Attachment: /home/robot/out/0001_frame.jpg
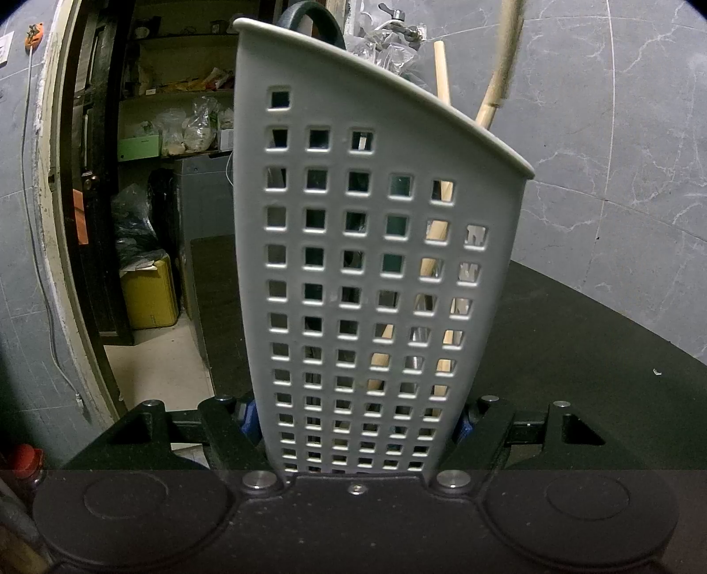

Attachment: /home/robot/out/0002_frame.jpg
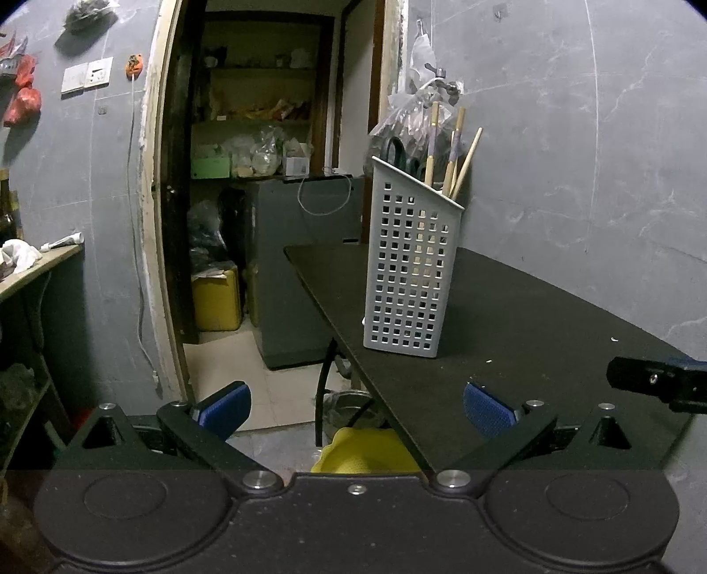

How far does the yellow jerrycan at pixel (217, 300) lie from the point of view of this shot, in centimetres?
roughly 172.6 cm
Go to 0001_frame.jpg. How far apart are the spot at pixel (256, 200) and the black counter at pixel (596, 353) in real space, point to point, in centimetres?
roughly 32.6 cm
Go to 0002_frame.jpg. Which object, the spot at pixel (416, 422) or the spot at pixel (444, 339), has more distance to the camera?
the spot at pixel (444, 339)
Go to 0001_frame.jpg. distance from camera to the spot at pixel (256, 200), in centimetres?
roughly 7.2 cm
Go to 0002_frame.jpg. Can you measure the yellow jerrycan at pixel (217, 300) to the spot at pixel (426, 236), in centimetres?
roughly 167.9 cm
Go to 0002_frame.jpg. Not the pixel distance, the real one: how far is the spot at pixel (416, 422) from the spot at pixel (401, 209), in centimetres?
roughly 16.5 cm
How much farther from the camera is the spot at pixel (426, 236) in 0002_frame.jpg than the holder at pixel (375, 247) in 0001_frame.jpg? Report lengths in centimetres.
18.6 cm
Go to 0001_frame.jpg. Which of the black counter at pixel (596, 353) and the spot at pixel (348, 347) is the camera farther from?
the black counter at pixel (596, 353)
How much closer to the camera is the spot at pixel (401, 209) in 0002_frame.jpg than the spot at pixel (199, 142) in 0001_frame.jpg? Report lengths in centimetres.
131.9 cm
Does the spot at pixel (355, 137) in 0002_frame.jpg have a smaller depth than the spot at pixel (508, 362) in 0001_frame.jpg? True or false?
false
